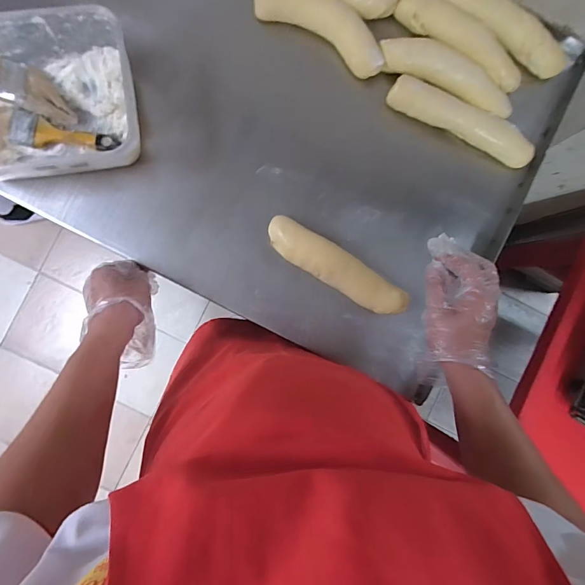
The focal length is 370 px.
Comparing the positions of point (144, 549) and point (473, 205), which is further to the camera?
point (473, 205)

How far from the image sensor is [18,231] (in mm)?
1327

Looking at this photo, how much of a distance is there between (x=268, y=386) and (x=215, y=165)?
13.76 inches

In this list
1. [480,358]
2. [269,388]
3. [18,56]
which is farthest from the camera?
[18,56]

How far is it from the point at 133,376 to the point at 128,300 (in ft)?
3.40

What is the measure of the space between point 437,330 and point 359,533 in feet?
1.00

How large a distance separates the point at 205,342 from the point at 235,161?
0.987ft

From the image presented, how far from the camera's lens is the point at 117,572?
167mm

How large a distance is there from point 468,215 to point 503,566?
0.52m

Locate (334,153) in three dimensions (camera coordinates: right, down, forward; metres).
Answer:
(0.064, -0.214, 0.565)

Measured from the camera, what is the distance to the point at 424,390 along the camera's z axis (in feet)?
1.81

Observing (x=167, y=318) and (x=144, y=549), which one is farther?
(x=167, y=318)

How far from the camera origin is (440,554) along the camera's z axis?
16.5 centimetres

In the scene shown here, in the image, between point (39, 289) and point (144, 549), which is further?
point (39, 289)

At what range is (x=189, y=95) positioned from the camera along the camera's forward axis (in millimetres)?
550

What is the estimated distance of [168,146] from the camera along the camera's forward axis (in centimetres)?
54.9

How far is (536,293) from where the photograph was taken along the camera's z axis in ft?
4.81

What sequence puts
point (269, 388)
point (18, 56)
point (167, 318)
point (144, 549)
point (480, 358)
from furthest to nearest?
1. point (167, 318)
2. point (18, 56)
3. point (480, 358)
4. point (269, 388)
5. point (144, 549)

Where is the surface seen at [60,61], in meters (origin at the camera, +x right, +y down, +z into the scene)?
(-0.339, -0.337, 0.537)

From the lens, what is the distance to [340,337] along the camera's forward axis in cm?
58.2

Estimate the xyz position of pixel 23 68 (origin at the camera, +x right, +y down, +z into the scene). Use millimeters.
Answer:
(-380, -317, 518)

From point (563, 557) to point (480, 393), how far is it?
0.706 feet

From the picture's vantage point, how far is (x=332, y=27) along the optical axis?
550mm
